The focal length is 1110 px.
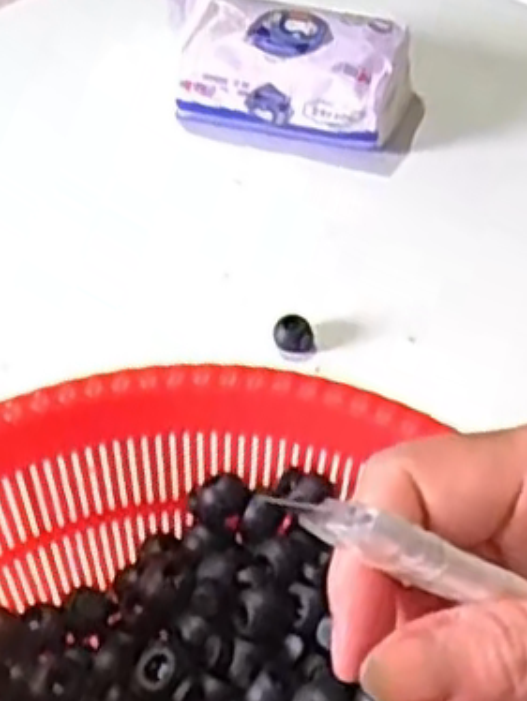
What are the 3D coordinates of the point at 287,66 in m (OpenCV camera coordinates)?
(0.012, -0.135, 0.518)

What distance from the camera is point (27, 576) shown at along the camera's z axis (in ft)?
1.142

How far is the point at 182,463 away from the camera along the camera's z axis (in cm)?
34.7

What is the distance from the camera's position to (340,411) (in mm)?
329

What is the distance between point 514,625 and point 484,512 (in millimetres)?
27

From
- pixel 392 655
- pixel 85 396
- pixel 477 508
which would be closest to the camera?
pixel 392 655

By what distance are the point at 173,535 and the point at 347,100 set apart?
243mm

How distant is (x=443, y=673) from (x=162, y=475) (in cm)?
15.6

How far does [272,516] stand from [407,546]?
140mm

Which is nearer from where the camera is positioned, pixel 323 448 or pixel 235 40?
pixel 323 448

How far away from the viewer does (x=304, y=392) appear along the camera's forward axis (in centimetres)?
33.2

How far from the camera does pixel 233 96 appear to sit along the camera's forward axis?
0.528 meters

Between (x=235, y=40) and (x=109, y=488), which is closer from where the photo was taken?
(x=109, y=488)

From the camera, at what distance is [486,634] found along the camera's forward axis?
0.210 meters

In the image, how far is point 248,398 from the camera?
33.1 cm

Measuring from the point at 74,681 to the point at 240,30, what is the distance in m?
0.330

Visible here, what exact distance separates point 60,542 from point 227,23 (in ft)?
0.985

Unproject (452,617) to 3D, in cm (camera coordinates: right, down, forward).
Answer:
(3.6, 5.0, 21.6)

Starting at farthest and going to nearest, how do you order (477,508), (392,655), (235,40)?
(235,40)
(477,508)
(392,655)

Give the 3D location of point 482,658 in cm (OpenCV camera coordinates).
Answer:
(4.0, 5.5, 20.8)

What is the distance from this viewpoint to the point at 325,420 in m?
0.330

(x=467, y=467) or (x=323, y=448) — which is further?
(x=323, y=448)

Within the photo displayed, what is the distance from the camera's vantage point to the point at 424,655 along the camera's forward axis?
210mm
